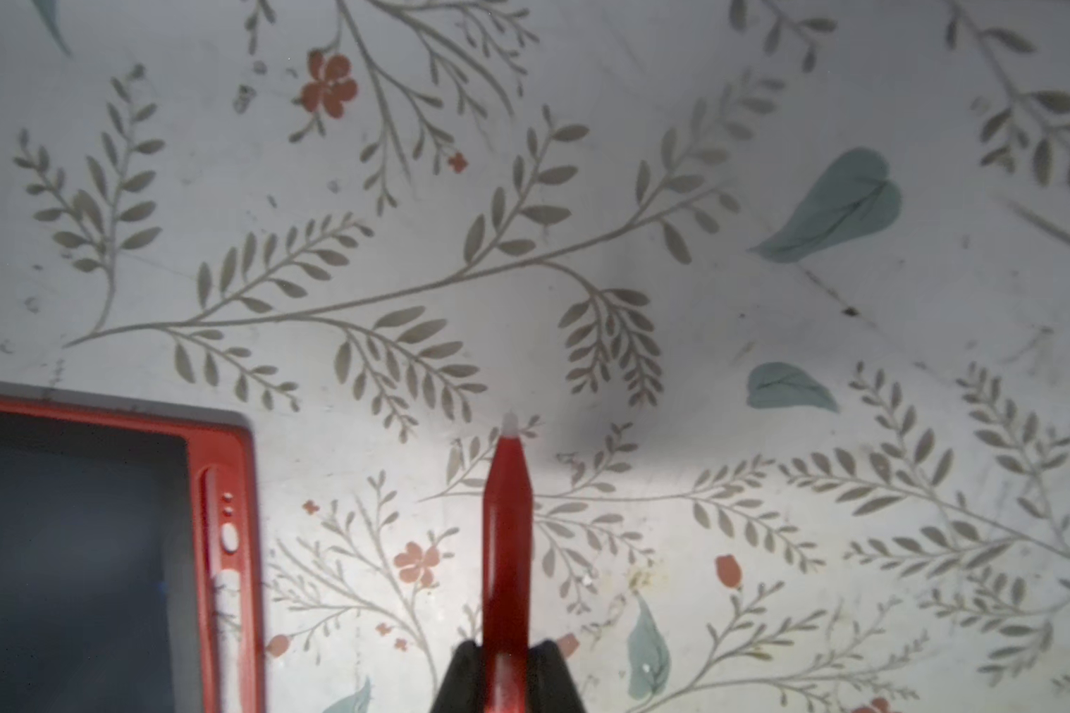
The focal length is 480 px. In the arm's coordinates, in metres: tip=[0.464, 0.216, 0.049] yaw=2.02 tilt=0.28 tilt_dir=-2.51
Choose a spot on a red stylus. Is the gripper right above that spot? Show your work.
Red stylus: at (505, 540)
Spot straight below the gripper: (516, 669)
Offset right in the image ≈ -0.002 m
Offset up in the image ≈ 0.028 m
Image right, in the arm's axes = (cos(yaw), sin(yaw)) = (cos(2.02), sin(2.02)) = (-0.434, 0.901)
Image up, in the arm's axes = (-sin(yaw), cos(yaw)) = (-0.901, -0.434)
Move = offset right · image right + offset up · image up = -0.002 · (-0.434, 0.901) + 0.028 · (-0.901, -0.434) = (-0.024, -0.014) m
Target = tip + move = (0.464, 0.216) + (-0.024, -0.014) = (0.440, 0.202) m
Length of the move = √((-0.024)² + (-0.014)²) = 0.028 m
Lined up (within 0.02 m)? 0.028 ≥ 0.02, so no
